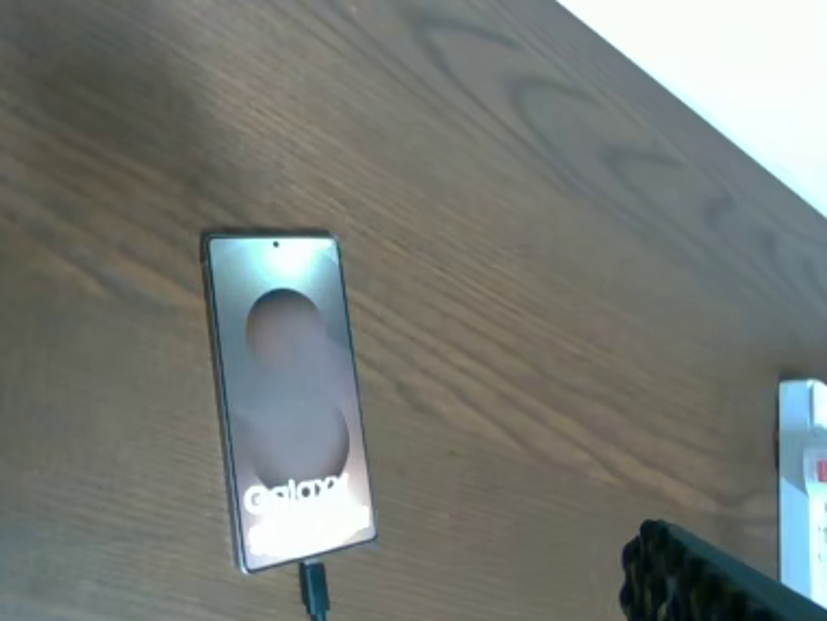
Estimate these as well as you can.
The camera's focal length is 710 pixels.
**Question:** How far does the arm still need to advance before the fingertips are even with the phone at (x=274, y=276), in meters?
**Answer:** 0.260 meters.

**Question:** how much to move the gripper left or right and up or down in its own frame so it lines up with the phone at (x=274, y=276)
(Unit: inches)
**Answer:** Left 0.8 inches, down 2.8 inches.

